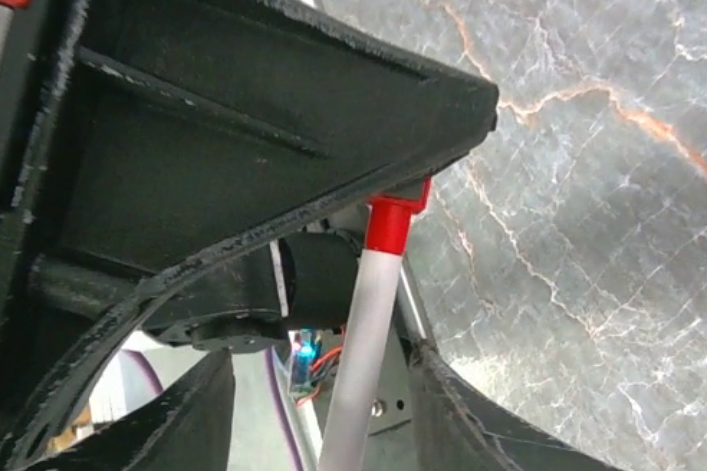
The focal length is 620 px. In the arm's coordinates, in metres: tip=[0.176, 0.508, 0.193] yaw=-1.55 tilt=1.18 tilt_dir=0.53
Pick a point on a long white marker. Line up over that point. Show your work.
Long white marker: pixel (341, 460)
Where the gripper would land: (320, 363)
Gap right in the picture ≈ 0.013 m
Gap up in the picture ≈ -0.020 m
Picture right, in the arm's axes = (cos(yaw), sin(yaw)) = (cos(-1.55), sin(-1.55)) = (0.021, -1.000)
Picture up, in the arm's axes = (-sin(yaw), cos(yaw)) = (1.000, 0.021)
Move = gap right × picture right + gap up × picture up = 0.013 × (0.021, -1.000) + (-0.020) × (1.000, 0.021) = (-0.020, -0.013) m
New position = tip + move = (0.176, 0.508) + (-0.020, -0.013) = (0.156, 0.495) m
Distance to move = √((-0.020)² + (-0.013)²) = 0.024 m
Lined up before moving (within 0.02 m)? 0.024 ≥ 0.02, so no
